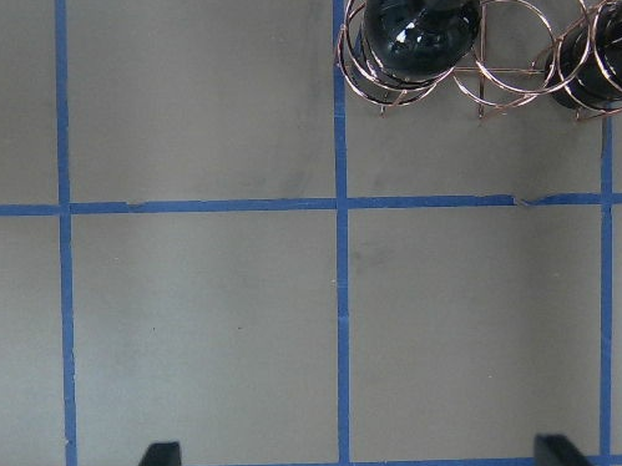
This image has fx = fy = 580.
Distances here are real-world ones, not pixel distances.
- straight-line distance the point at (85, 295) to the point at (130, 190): 4in.
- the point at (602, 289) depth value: 20in.
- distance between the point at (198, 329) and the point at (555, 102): 15in.
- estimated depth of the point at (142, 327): 20in.
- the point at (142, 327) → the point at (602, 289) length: 16in.
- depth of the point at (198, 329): 20in.
